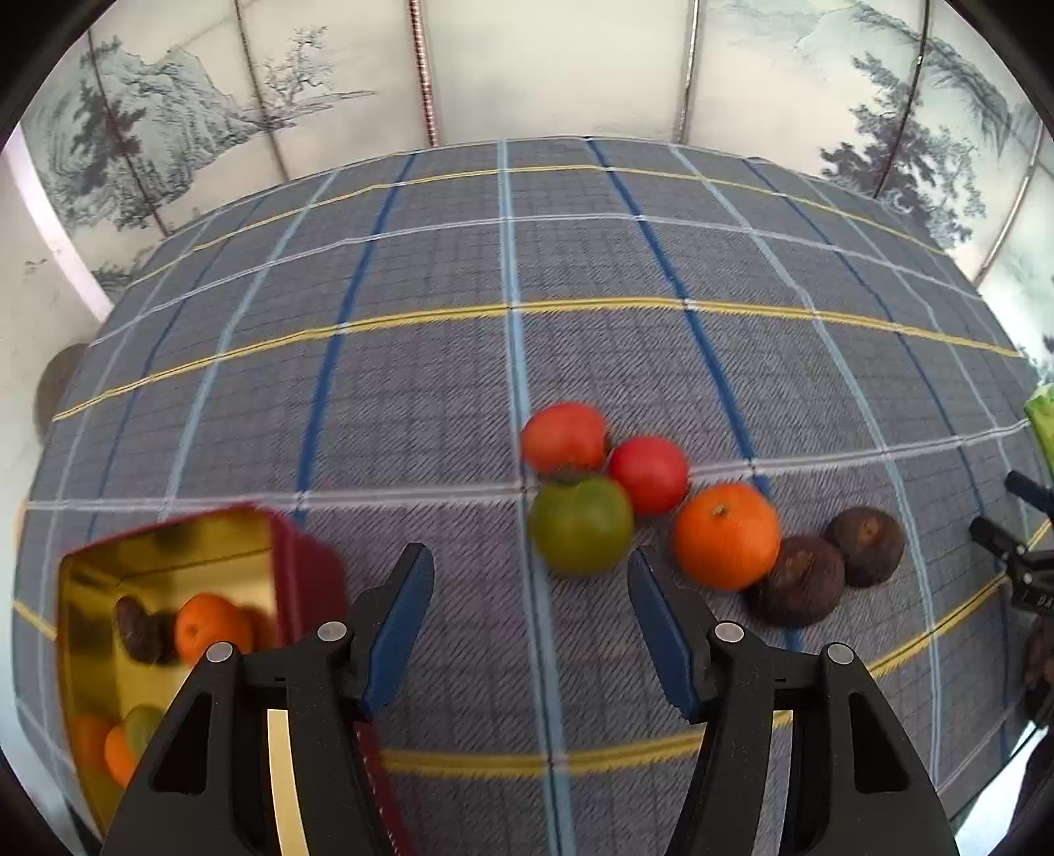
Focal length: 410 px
Input: Horizontally in the camera view, the space between the green fruit seen at x=583, y=521 and the dark purple fruit seen at x=803, y=587 lies on which side of the green fruit seen at x=583, y=521, left or right?
Output: right
Input: If you cut the photo vertically between the dark purple fruit seen at x=803, y=587 and the green fruit seen at x=583, y=521, would the green fruit seen at x=583, y=521 be on the right-hand piece?
Output: no
